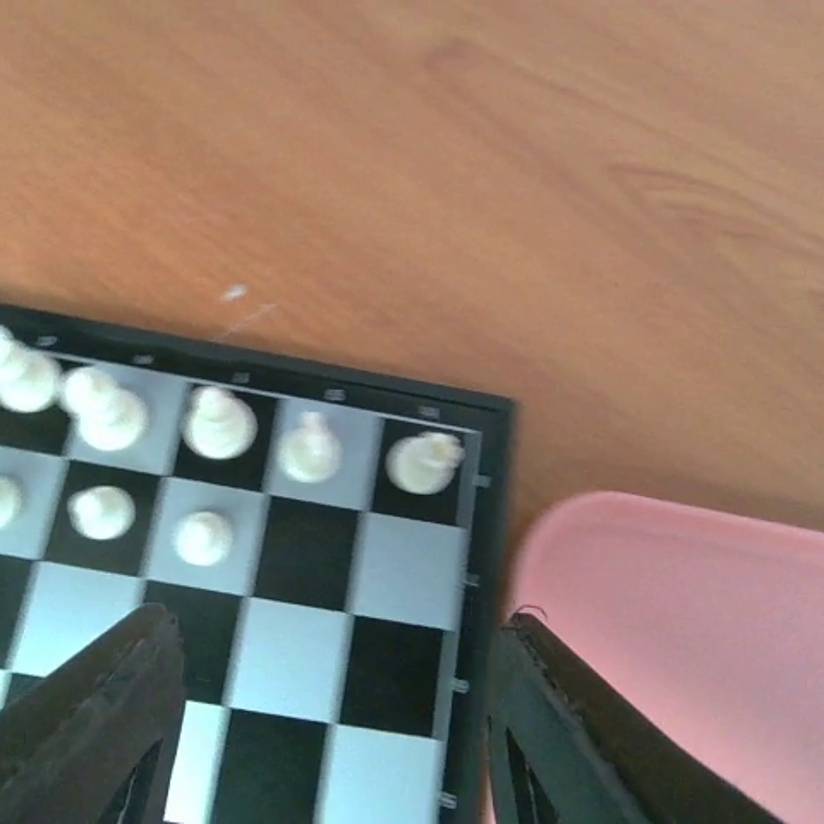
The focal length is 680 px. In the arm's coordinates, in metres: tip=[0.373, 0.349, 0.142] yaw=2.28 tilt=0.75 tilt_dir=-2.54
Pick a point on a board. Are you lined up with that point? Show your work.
Board: pixel (337, 636)
Where the gripper would land, going straight down: (308, 630)
Offset right in the picture ≈ 0.009 m
Offset up in the picture ≈ -0.001 m
Picture right, in the arm's axes = (cos(yaw), sin(yaw)) = (cos(2.28), sin(2.28)) = (-0.651, 0.759)
Picture up, in the arm's axes = (-sin(yaw), cos(yaw)) = (-0.759, -0.651)
Move = offset right · picture right + offset up · picture up = 0.009 · (-0.651, 0.759) + (-0.001) · (-0.759, -0.651) = (-0.005, 0.007) m
Target = tip + move = (0.373, 0.349) + (-0.005, 0.007) = (0.368, 0.356) m
Length of the move = √((-0.005)² + 0.007²) = 0.009 m
Lined up (within 0.02 m)? 0.009 < 0.02, so yes
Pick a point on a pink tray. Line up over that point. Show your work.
Pink tray: pixel (737, 627)
Where the gripper would land, going straight down: (308, 630)
Offset right in the picture ≈ 0.149 m
Offset up in the picture ≈ 0.001 m
Picture right, in the arm's axes = (cos(yaw), sin(yaw)) = (cos(2.28), sin(2.28)) = (-0.651, 0.759)
Picture up, in the arm's axes = (-sin(yaw), cos(yaw)) = (-0.759, -0.651)
Move = offset right · picture right + offset up · picture up = 0.149 · (-0.651, 0.759) + 0.001 · (-0.759, -0.651) = (-0.098, 0.112) m
Target = tip + move = (0.373, 0.349) + (-0.098, 0.112) = (0.275, 0.461) m
Length of the move = √((-0.098)² + 0.112²) = 0.149 m
Lined up to begin with (within 0.02 m)? 0.149 ≥ 0.02, so no
